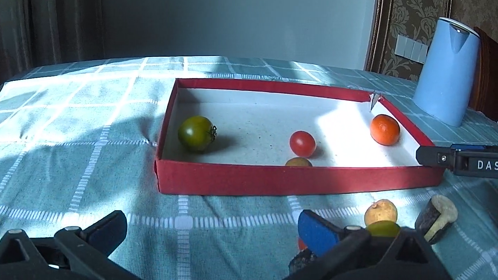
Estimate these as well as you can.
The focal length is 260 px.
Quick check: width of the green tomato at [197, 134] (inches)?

About 1.3 in

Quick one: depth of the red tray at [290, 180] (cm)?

About 19.8 cm

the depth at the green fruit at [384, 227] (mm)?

About 141 mm

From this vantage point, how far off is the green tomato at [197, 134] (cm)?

About 23.9 cm

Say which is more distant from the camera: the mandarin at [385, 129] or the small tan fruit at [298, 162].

The mandarin

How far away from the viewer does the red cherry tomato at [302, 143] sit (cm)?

About 24.4 cm

